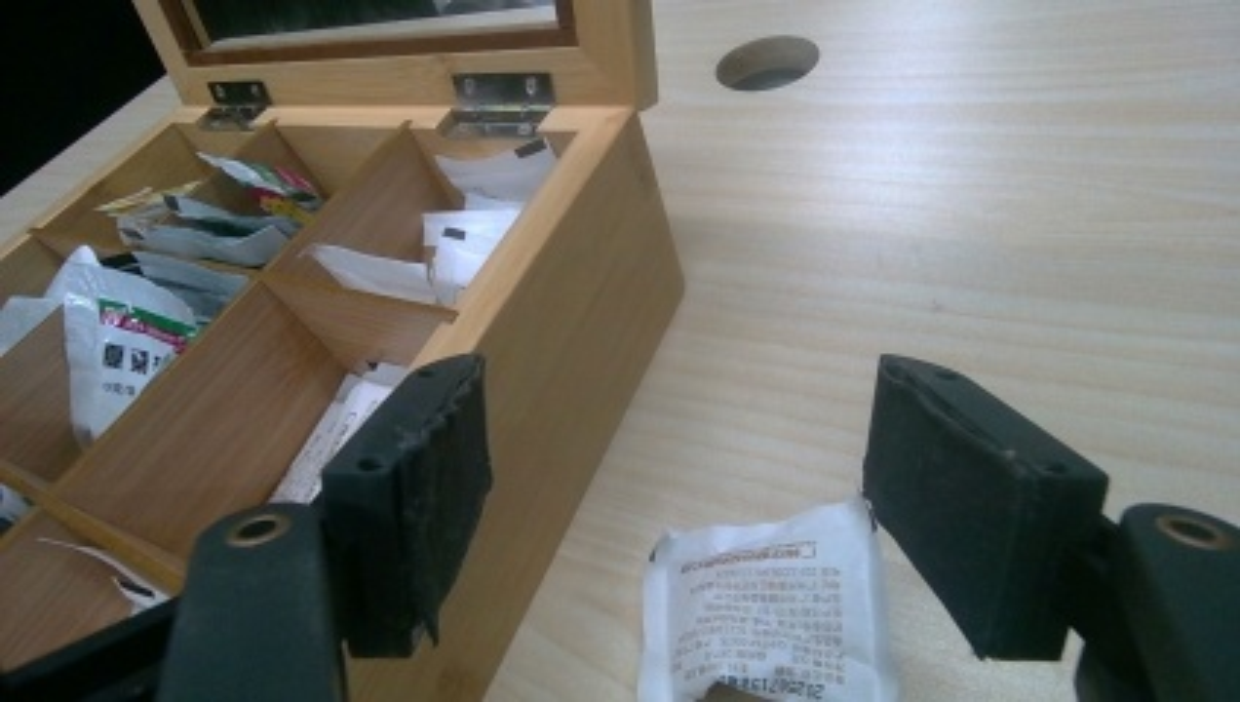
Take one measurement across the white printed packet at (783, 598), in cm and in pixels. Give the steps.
Physical size ≈ 5.6 cm
Edges: (644, 598), (881, 598)
Apparent size = 881 - 644 = 237 px
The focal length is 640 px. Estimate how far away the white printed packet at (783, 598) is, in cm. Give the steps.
Depth = focal length · physical size / apparent size = 640 · 5.6 / 237 = 15.1 cm
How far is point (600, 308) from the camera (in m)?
0.18
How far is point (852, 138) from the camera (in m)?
0.26
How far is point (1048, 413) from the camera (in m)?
0.17
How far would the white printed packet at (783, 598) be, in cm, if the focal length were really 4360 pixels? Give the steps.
Depth = focal length · physical size / apparent size = 4360 · 5.6 / 237 = 103.0 cm
